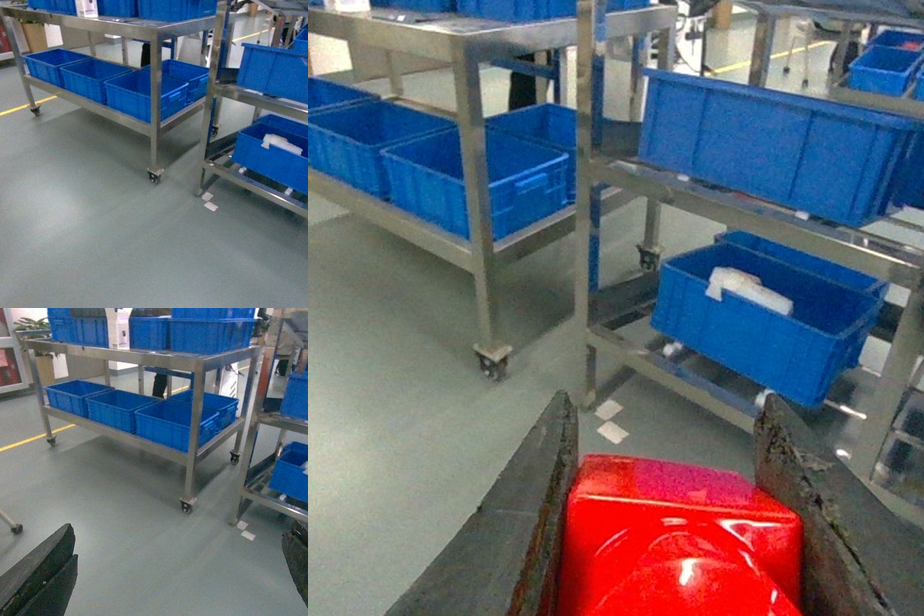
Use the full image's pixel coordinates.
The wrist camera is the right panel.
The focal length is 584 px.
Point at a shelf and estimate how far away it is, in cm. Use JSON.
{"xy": [584, 138], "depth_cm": 114.9}
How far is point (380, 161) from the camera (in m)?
1.66
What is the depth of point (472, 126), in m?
1.24
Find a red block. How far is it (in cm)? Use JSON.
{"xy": [681, 536], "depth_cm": 7.4}
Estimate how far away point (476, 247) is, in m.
1.40
